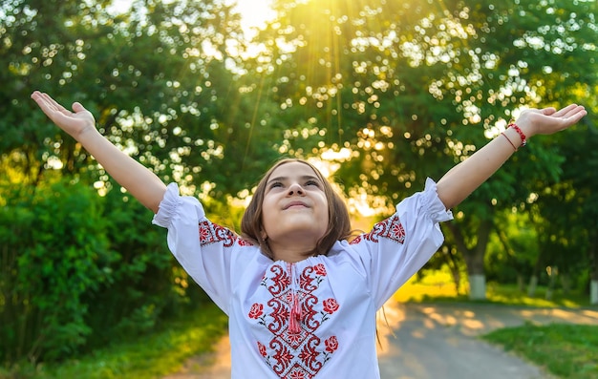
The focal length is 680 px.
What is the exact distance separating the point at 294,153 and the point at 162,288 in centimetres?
309

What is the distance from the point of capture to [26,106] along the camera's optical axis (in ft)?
30.5

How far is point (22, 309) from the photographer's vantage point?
6586 mm

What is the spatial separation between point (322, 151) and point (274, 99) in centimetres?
161

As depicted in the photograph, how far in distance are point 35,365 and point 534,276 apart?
741 inches

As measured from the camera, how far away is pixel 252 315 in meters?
2.15

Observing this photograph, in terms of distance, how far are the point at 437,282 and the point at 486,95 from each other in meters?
23.7

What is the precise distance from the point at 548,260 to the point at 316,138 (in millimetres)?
12674

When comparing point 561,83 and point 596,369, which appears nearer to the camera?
point 596,369

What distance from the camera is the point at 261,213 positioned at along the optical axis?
2490 millimetres

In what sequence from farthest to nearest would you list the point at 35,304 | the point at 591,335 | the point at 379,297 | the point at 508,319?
the point at 508,319 > the point at 591,335 > the point at 35,304 > the point at 379,297

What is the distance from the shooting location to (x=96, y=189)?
719cm

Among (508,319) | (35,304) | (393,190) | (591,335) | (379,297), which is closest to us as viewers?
(379,297)

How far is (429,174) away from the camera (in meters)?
15.5

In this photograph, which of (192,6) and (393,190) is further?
(393,190)

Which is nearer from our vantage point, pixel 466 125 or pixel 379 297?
pixel 379 297

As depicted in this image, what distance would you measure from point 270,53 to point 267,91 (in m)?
3.75

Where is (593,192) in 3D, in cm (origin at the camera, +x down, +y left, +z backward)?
(8, -807, -1853)

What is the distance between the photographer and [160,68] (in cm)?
1057

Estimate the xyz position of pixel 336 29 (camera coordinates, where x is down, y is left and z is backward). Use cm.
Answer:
(-351, -82, -1479)

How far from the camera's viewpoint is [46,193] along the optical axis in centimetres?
644

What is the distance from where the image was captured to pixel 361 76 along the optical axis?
15336 millimetres

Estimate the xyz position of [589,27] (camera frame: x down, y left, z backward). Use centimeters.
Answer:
(-362, -648, -1507)
